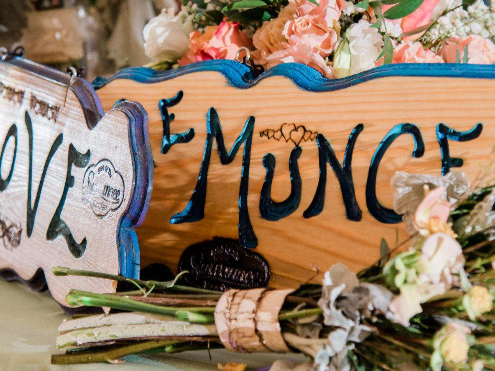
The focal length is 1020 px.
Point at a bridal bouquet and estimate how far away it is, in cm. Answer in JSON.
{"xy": [340, 9], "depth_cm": 72.9}
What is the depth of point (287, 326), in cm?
60.2
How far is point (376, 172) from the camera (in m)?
0.671
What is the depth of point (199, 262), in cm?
71.8
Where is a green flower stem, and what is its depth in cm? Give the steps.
Position in the image: (137, 281)
Opposite edges: (53, 269), (219, 294)
Apparent size = √((219 - 53)² + (294 - 269)²) = 168 px
Actual size ≈ 10.8 cm
Depth = focal length · actual size / apparent size = 1020 · 10.8 / 168 = 65.6 cm
